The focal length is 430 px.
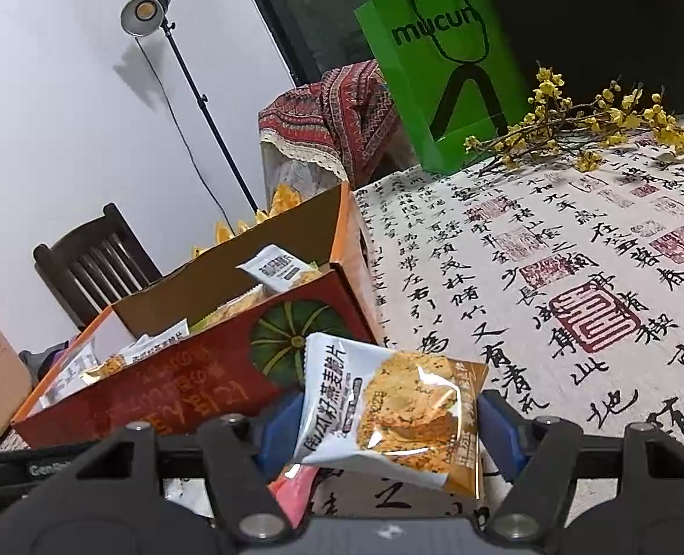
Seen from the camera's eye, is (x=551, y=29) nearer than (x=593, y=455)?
No

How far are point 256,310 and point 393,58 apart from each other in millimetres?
425

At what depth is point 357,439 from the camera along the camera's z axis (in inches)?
4.89

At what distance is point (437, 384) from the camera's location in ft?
0.445

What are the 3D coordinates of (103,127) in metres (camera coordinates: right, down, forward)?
(-0.891, -0.553, 1.346)

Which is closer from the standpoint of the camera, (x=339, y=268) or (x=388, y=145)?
(x=339, y=268)

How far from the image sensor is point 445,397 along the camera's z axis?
13.1 cm

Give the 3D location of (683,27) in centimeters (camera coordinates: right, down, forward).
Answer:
(39.2, -31.1, 32.7)

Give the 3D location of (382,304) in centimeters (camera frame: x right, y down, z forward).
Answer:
(3.0, 2.0, 32.2)

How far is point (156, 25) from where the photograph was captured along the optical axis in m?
1.406

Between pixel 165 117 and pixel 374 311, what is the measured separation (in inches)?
75.59

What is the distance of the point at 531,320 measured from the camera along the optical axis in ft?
0.722

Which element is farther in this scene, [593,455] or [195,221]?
[195,221]

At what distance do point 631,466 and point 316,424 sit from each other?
8.8 cm

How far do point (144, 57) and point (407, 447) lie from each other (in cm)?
205.7

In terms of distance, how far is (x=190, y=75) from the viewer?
1650 mm

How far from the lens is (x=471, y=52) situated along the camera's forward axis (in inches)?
19.61

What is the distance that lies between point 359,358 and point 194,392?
0.482 ft

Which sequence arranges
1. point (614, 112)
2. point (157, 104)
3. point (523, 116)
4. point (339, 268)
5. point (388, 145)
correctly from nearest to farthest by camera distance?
1. point (339, 268)
2. point (614, 112)
3. point (523, 116)
4. point (388, 145)
5. point (157, 104)

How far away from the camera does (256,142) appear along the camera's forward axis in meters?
1.816

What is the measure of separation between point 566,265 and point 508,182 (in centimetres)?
20.7

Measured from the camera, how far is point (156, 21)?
4.588 feet

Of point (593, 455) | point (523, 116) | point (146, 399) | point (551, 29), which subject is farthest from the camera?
point (523, 116)
